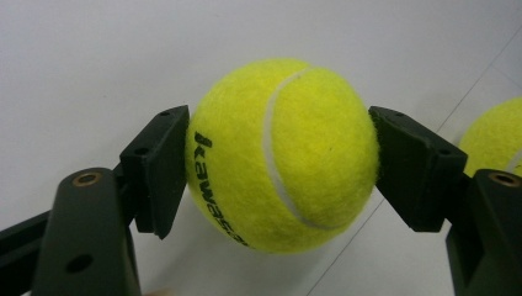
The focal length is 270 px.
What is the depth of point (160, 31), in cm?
17.0
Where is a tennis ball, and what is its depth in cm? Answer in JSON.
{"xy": [281, 151], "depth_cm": 7.5}
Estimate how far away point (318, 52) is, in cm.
18.2
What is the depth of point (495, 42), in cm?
22.6
